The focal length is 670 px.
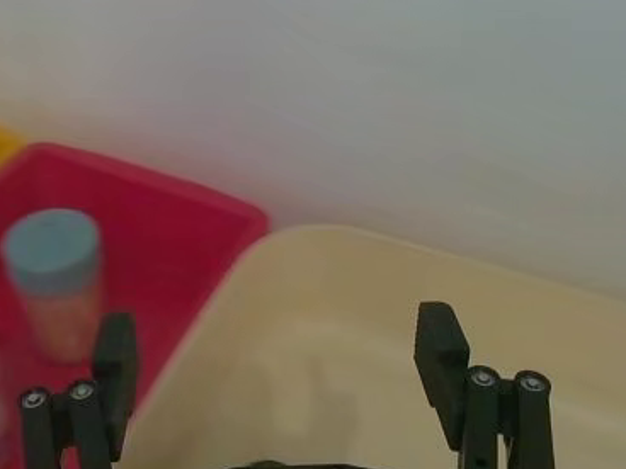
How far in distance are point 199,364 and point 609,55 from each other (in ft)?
0.80

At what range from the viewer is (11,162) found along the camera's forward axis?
1.354 ft

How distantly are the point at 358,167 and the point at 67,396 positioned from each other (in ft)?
0.97

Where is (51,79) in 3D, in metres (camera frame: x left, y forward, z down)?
(0.192, 0.468, -0.114)

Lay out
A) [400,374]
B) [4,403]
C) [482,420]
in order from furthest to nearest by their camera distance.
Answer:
[400,374]
[4,403]
[482,420]

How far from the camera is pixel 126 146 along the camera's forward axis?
1.582 ft

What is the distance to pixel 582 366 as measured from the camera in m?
0.37

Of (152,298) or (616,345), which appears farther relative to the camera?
(152,298)

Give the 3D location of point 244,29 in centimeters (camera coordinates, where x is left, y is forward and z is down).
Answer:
(4.1, 38.6, -12.1)

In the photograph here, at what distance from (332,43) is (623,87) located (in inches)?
5.80

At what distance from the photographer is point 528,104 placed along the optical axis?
13.69 inches

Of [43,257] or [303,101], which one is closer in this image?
[43,257]

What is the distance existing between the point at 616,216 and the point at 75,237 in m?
0.29

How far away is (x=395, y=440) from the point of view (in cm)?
36.1

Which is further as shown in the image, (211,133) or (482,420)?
(211,133)

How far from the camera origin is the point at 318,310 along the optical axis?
0.41 m

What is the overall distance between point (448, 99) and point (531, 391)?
23.9cm

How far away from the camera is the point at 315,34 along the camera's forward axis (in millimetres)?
370

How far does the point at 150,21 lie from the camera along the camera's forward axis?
0.41 meters

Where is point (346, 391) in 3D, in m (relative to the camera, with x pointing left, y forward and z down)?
(-0.017, 0.380, 0.086)

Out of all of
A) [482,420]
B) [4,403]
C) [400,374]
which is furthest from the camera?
[400,374]

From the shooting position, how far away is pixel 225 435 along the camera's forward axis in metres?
0.36

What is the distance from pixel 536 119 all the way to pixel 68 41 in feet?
1.00
